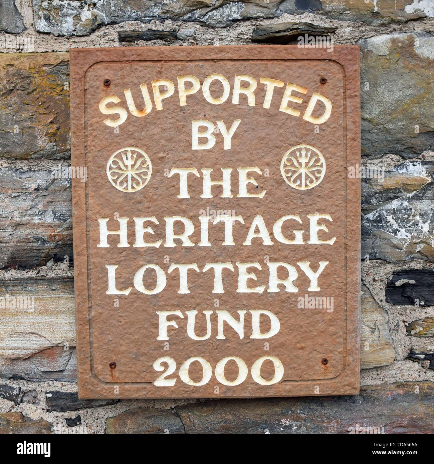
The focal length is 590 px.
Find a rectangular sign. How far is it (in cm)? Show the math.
Location: (215, 221)
Endpoints: (212, 48), (218, 396)
Span in pixels = sqrt((218 - 212)^2 + (396 - 48)^2) = 348 px
Actual span ≈ 42.4 cm
Distance = focal length * actual span / span in pixels = 590 * 42.4 / 348 = 71.9 cm
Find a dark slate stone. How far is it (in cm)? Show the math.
Location: (288, 32)
Endpoints: (251, 34), (335, 28)
Span in pixels = sqrt((335 - 251)^2 + (34 - 28)^2) = 84 px
Actual span ≈ 10.3 cm
Distance = focal length * actual span / span in pixels = 590 * 10.3 / 84 = 72.3 cm
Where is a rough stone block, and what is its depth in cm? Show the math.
Location: (374, 334)
Endpoints: (366, 286), (378, 366)
Span in pixels = sqrt((378 - 366)^2 + (366 - 286)^2) = 81 px
Actual span ≈ 10.3 cm
Distance = focal length * actual span / span in pixels = 590 * 10.3 / 81 = 75.0 cm
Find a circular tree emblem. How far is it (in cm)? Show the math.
Location: (129, 169)
Endpoints: (110, 182), (147, 156)
Span in pixels = sqrt((147 - 110)^2 + (182 - 156)^2) = 45 px
Actual span ≈ 5.5 cm
Distance = focal length * actual span / span in pixels = 590 * 5.5 / 45 = 72.1 cm
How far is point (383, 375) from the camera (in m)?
0.759
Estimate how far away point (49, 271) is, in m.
0.760
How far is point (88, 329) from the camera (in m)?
0.727
